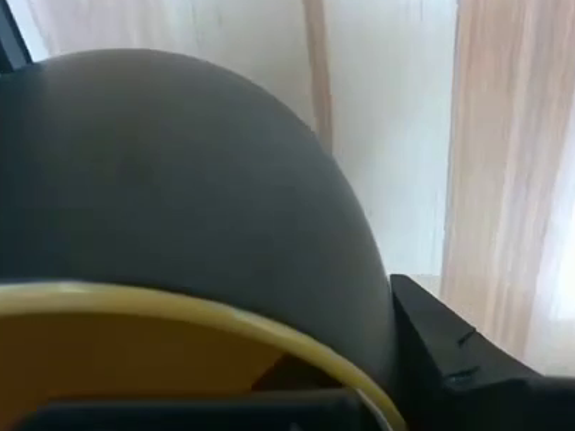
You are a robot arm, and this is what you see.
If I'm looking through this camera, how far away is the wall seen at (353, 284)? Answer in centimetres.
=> 7.4 centimetres.
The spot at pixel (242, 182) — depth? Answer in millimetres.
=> 71 millimetres.
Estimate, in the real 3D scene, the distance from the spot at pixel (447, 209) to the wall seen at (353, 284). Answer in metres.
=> 0.104 metres.
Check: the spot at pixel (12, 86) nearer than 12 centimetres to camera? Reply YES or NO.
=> YES.
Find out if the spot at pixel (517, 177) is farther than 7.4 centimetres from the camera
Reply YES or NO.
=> YES.
